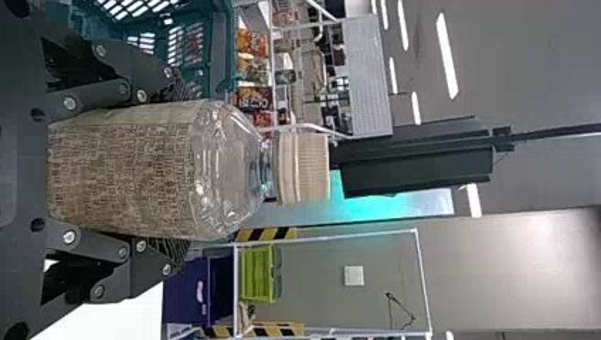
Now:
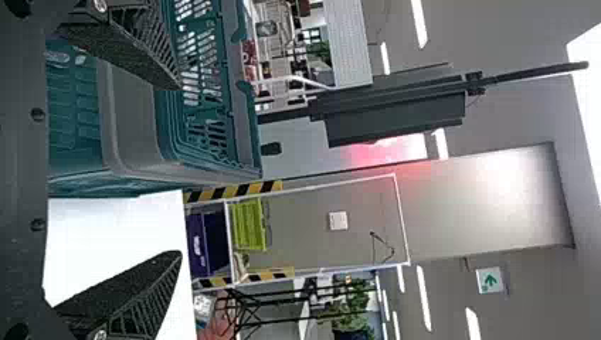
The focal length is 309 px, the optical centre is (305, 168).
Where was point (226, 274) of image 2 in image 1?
[229, 324]
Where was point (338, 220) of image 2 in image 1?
[353, 275]
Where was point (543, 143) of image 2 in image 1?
[589, 207]
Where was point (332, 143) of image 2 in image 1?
[348, 194]
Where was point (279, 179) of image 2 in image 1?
[295, 226]
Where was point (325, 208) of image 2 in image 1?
[340, 261]
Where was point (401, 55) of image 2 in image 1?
[432, 105]
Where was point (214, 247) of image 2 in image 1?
[218, 295]
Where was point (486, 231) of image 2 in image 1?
[523, 304]
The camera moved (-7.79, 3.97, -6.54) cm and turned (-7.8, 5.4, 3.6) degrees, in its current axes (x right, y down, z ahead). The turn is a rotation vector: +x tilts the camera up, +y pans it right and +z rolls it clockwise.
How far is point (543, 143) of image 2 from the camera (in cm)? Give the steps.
In image 1: (589, 207)
Lens distortion: small
Corrected for the turn = (589, 207) rotated by (7.8, -5.4, -3.6) degrees = (539, 148)
Disparity in y = 148 - 143 = 5 px, too small to triangulate
Depth ≈ 210.8 cm
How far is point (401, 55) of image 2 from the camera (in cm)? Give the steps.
In image 1: (432, 105)
Lens distortion: small
Corrected for the turn = (432, 105) rotated by (7.8, -5.4, -3.6) degrees = (398, 55)
Disparity in x = 398 - 401 = -3 px, too small to triangulate
Depth ≈ 515.1 cm
